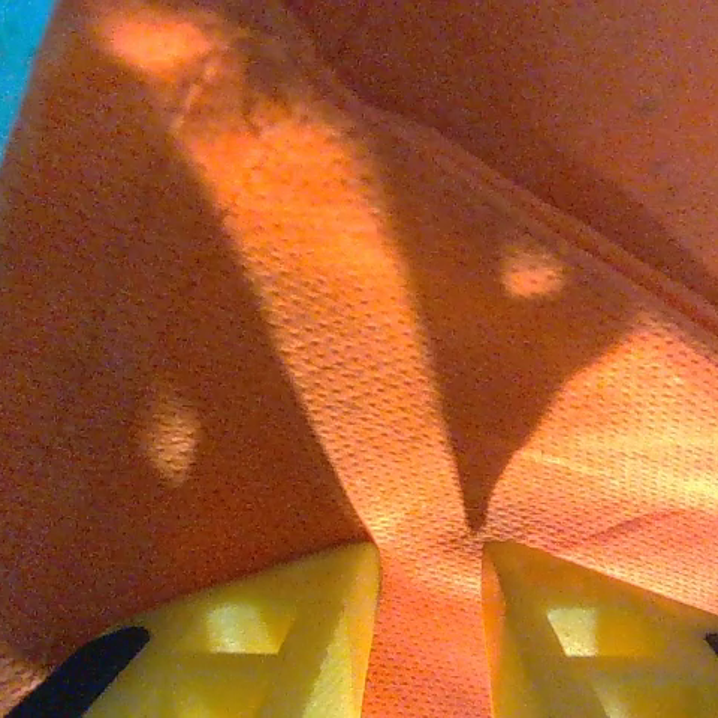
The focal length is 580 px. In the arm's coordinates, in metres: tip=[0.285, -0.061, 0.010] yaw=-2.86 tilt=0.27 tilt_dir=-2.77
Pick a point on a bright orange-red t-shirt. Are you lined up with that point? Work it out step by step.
Bright orange-red t-shirt: at (431, 374)
Where the gripper would land: (423, 572)
Gap right in the image ≈ 0.001 m
Gap up in the image ≈ 0.035 m
Image right, in the arm's axes = (cos(yaw), sin(yaw)) = (cos(-2.86), sin(-2.86)) = (-0.961, -0.278)
Image up, in the arm's axes = (-sin(yaw), cos(yaw)) = (0.278, -0.961)
Move = gap right × image right + gap up × image up = 0.001 × (-0.961, -0.278) + 0.035 × (0.278, -0.961) = (0.009, -0.034) m
New position = tip + move = (0.285, -0.061) + (0.009, -0.034) = (0.294, -0.095) m
Distance to move = √(0.009² + (-0.034)²) = 0.035 m
Lined up (within 0.02 m)? 0.035 ≥ 0.02, so no
